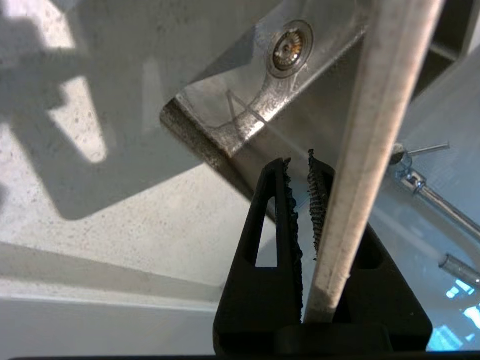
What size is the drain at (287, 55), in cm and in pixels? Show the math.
True size: about 11.2 cm
Endpoints: (278, 77), (302, 21)
Size in the image = sqrt((302 - 278)^2 + (77 - 21)^2) = 61 px
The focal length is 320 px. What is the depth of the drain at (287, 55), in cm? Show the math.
Depth = focal length * true size / size in the image = 320 * 11.2 / 61 = 58.8 cm
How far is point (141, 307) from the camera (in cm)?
38.9
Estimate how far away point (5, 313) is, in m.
0.253
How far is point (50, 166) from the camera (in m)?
0.244
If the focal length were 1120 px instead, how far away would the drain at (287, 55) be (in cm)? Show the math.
Depth = focal length * true size / size in the image = 1120 * 11.2 / 61 = 205.6 cm
